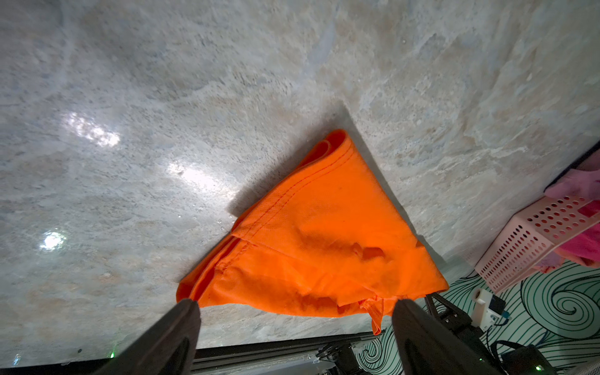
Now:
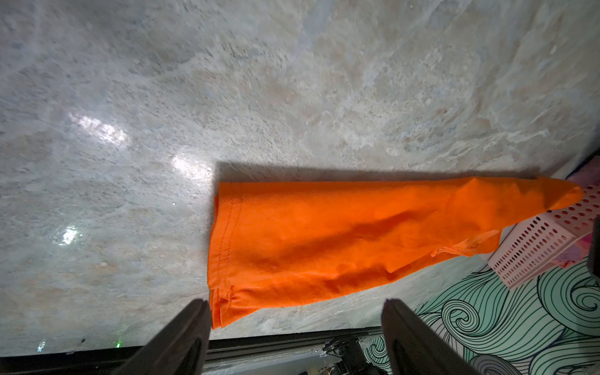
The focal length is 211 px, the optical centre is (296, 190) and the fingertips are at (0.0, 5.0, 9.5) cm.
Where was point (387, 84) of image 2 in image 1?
[382, 107]
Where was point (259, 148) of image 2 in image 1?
[263, 165]
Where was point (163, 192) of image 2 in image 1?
[170, 205]
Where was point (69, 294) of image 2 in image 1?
[70, 304]
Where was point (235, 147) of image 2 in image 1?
[240, 164]
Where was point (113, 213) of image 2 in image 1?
[121, 226]
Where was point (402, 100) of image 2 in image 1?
[395, 121]
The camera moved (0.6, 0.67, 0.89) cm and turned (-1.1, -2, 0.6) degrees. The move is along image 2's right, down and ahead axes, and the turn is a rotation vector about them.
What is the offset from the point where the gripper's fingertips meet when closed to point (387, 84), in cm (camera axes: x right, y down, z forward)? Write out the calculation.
In image 1: (382, 107)
Lens distortion: small
With the camera's turn undone = (382, 107) rotated by (1.1, 2, -0.6) degrees = (391, 100)
Disparity in y = 100 − 84 = 16 px
Pixels from centre = 100 − 190 = -90 px
Depth = (focal length × move down − pixels from centre × move ahead) ÷ disparity = (211 × 0.67 − (-90) × 0.89) ÷ 16 = (141.37 − (-80.1)) ÷ 16 = 221.47 ÷ 16 = 13.8 cm
Right of the camera ≈ 6.0 cm
Down from the camera ≈ -6.5 cm
From the fingertips = (right, down, depth) − fingertips = (6.0, -6.5, 13.8) − (0.0, 5.0, 9.5) = (6.0, -11.5, 4.3) cm
Between the fingers? no
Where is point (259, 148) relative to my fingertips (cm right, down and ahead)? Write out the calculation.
In image 1: (263, 165)
Lens distortion: small, but non-square pixels can throw off triangulation
Estimated depth ≈ 14.1 cm
Right of the camera ≈ -2.4 cm
Down from the camera ≈ -2.6 cm
From the fingertips = (right, down, depth) − fingertips = (-2.4, -2.6, 14.1) − (0.0, 5.0, 9.5) = (-2.4, -7.6, 4.6) cm
Between the fingers? no
